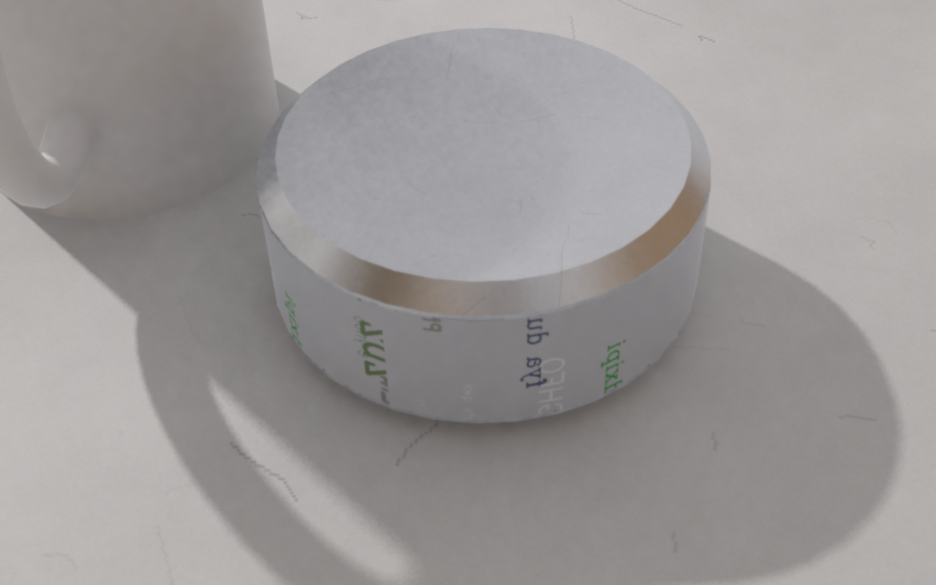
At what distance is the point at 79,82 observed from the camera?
0.815 feet

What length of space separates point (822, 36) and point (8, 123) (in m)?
0.202

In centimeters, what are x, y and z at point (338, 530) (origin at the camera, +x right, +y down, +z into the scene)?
(-2.2, 4.0, 21.2)

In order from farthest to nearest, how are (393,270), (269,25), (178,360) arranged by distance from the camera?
(269,25) > (178,360) > (393,270)

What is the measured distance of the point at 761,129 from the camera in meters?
0.291

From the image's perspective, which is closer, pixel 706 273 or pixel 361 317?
pixel 361 317

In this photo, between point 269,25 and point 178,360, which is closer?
point 178,360

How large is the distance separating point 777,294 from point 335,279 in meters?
0.094

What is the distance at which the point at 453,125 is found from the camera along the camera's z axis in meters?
0.236

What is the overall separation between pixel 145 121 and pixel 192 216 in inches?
0.97

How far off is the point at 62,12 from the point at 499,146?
0.087 metres

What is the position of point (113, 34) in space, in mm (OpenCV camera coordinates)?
(-69, -50, 243)

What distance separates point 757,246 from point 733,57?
0.233ft

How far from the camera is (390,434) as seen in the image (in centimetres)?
22.7

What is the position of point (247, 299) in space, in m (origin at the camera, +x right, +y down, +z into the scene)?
(-0.045, 0.001, 0.254)

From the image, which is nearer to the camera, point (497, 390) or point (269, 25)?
point (497, 390)

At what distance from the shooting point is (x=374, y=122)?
23.7cm

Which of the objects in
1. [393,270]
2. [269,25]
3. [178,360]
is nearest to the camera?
[393,270]

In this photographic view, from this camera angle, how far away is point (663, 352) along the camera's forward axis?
9.23 inches

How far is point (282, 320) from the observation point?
0.818 feet

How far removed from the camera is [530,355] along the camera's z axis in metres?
0.212

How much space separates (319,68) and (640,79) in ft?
0.325

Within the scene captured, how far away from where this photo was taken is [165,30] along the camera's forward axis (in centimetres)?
24.8
